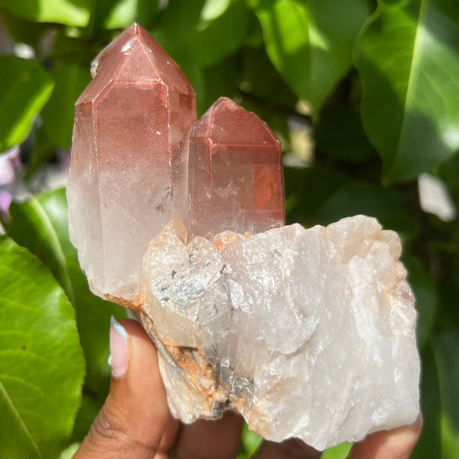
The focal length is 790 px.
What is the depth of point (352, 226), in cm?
19.5
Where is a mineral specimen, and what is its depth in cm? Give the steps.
Pixel: (232, 284)
Edge pixels: (86, 92), (379, 428)
Apparent size = sqrt((379 - 86)^2 + (428 - 92)^2) = 446 px
Actual size ≈ 11.0 cm
Distance from the camera = focal length * actual size / apparent size = 790 * 11.0 / 446 = 19.5 cm
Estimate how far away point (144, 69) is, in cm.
19.3
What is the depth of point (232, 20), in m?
0.22
